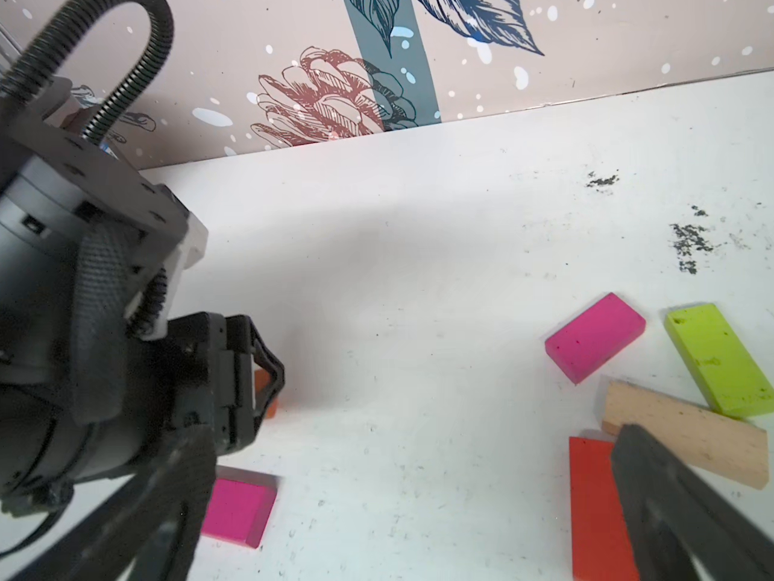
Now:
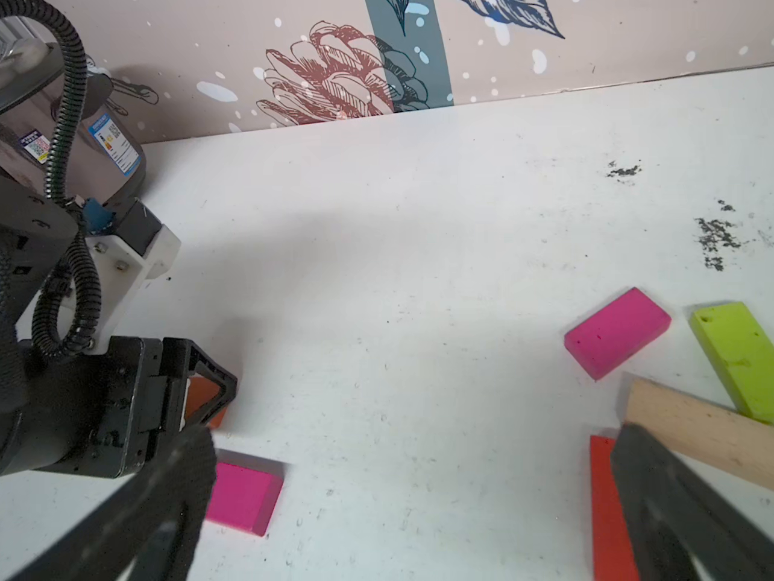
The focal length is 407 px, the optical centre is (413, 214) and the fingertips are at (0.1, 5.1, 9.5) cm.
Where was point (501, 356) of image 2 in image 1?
[485, 364]
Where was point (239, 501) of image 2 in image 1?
[233, 514]
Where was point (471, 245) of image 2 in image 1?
[457, 258]
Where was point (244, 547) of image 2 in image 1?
[238, 560]
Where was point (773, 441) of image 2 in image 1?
[741, 436]
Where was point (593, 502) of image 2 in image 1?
[572, 502]
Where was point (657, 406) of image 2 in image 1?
[633, 407]
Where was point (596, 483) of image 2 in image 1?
[577, 484]
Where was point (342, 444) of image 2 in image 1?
[332, 456]
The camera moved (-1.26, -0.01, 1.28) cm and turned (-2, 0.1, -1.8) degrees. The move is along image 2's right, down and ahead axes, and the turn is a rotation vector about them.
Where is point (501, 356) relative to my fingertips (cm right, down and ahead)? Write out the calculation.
Same point in image 1: (485, 364)
Lens distortion: small
Without the rotation = (485, 364) rotated by (2, -0.1, 1.8) degrees = (479, 350)
Disparity in x = 479 - 501 = -22 px
Pixels from centre = 479 - 413 = 66 px
Depth = (focal length * move right - pixels from centre * move ahead) / disparity = (407 * (-1.26) - 66 * 1.28) / (-22) = (-512.82 - 84.48) / (-22) = -597.3 / (-22) = 27.1 cm
Right of the camera: about 5.9 cm
Down from the camera: about 8.8 cm
From the fingertips = (right, down, depth) - fingertips = (5.9, 8.8, 27.1) - (0.1, 5.1, 9.5) = (5.8, 3.7, 17.6) cm
Is that point where the fingertips would close? no
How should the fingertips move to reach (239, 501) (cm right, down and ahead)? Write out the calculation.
Same point in image 1: (233, 514)
Lens distortion: small
Without the rotation = (233, 514) rotated by (2, -0.1, 1.8) degrees = (228, 487)
Disparity in y = 487 - 501 = -14 px
Pixels from centre = 487 - 214 = 273 px
Depth = (focal length * move down - pixels from centre * move ahead) / disparity = (407 * (-0.01) - 273 * 1.28) / (-14) = (-4.07 - 349.44) / (-14) = -353.51 / (-14) = 25.3 cm
Right of the camera: about -10.8 cm
Down from the camera: about 16.7 cm
From the fingertips = (right, down, depth) - fingertips = (-10.8, 16.7, 25.3) - (0.1, 5.1, 9.5) = (-10.9, 11.6, 15.8) cm
Is that point where the fingertips would close? no
